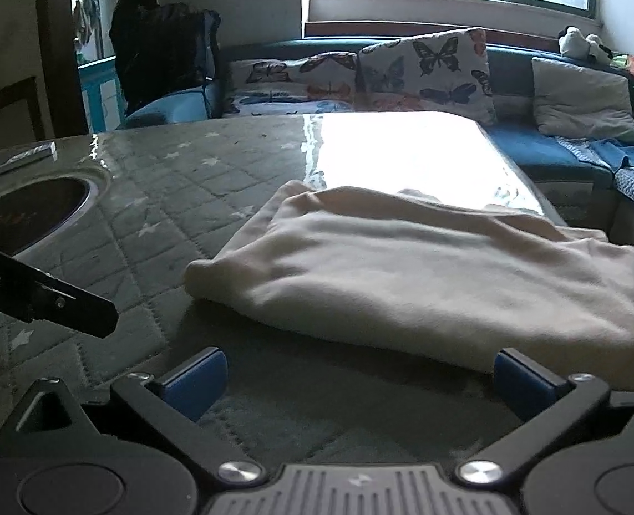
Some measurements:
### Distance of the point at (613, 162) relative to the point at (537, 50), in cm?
98.4 cm

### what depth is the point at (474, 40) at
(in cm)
163.2 cm

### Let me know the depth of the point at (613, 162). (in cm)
132.1 cm

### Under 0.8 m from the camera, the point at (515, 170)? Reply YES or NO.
YES

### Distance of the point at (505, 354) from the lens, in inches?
4.5 in

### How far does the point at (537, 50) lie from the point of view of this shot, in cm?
188.8 cm

